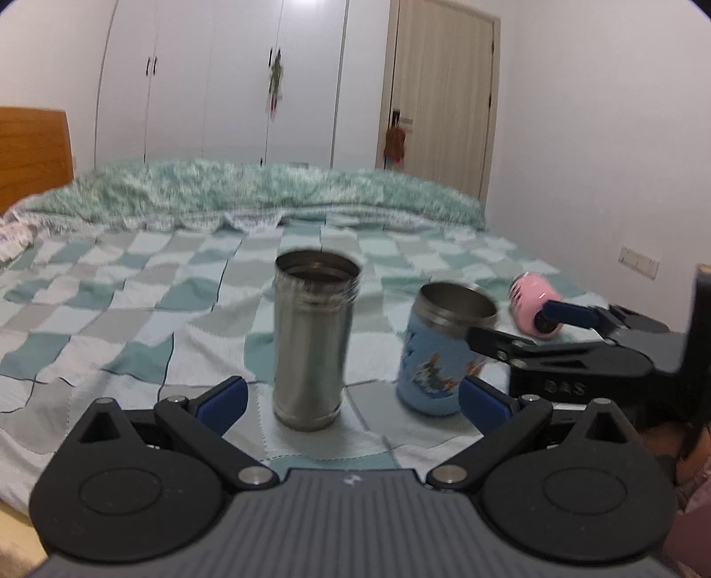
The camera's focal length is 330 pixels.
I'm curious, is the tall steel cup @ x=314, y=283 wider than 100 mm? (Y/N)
N
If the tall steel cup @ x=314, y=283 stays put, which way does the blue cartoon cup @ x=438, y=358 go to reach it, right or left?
left
